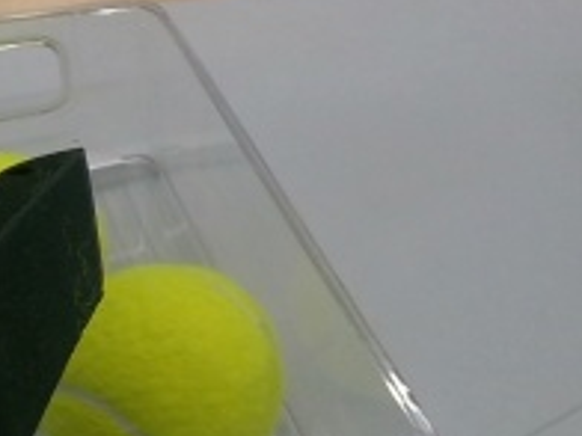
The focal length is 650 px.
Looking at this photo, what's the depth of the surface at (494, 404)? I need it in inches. 9.0 inches.
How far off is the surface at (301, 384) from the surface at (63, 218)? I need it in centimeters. 14.7 centimeters.
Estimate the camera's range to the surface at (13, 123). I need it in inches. 10.1 inches.
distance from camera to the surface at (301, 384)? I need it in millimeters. 222 millimeters.
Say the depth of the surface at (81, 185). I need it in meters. 0.098 meters.
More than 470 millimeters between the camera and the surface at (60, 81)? No.
